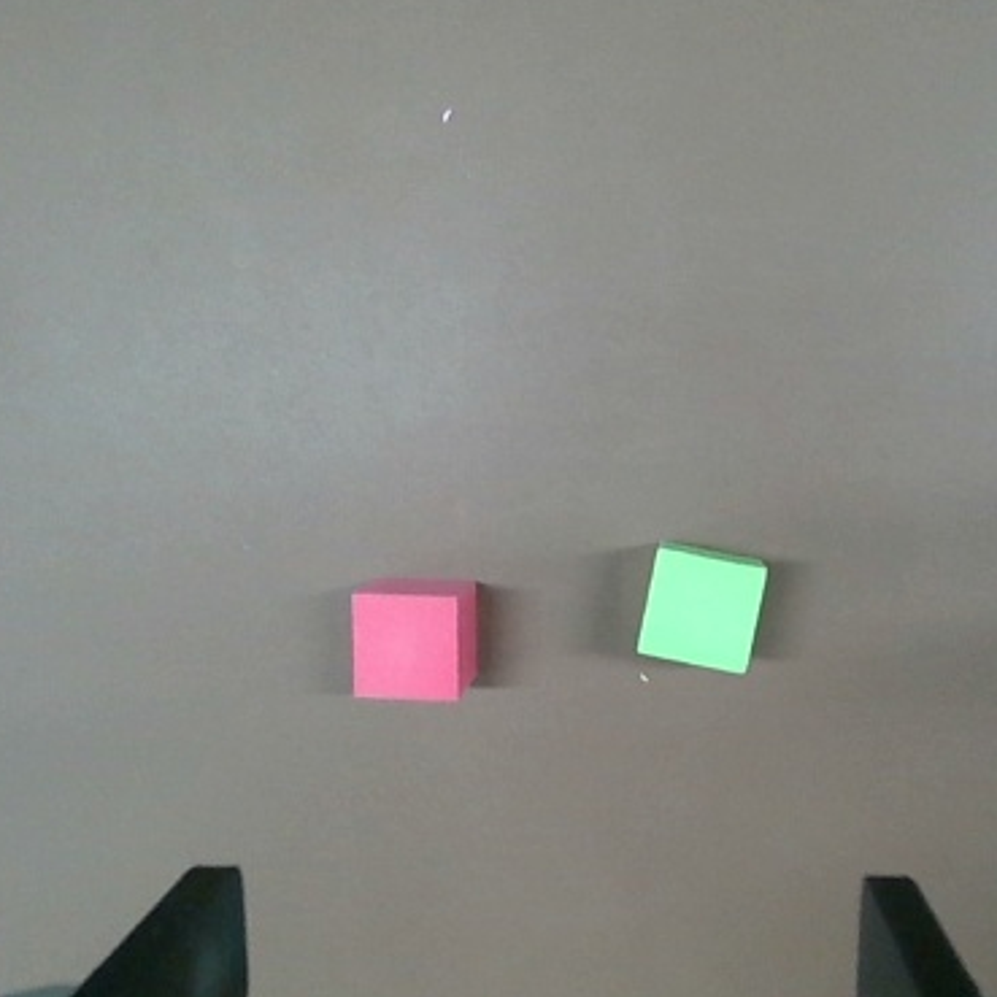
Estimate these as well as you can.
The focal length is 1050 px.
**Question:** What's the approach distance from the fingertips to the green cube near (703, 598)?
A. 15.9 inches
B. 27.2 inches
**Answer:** A. 15.9 inches

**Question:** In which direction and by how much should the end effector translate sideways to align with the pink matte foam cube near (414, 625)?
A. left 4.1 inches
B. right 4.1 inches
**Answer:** A. left 4.1 inches

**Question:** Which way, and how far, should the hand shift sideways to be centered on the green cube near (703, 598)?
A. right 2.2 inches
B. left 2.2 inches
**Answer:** A. right 2.2 inches

